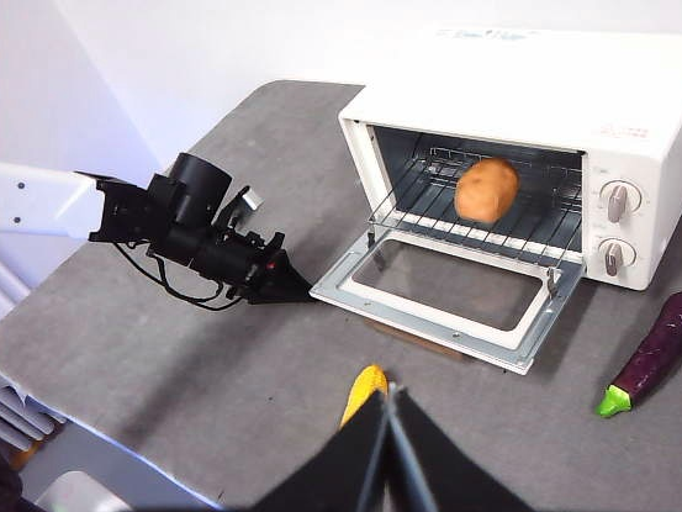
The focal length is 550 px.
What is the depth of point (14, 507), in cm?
55.1
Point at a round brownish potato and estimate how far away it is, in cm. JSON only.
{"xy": [486, 190], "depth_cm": 60.8}
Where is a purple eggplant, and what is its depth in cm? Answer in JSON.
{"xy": [681, 323], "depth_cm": 55.0}
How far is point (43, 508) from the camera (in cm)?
62.4
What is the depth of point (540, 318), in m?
0.584
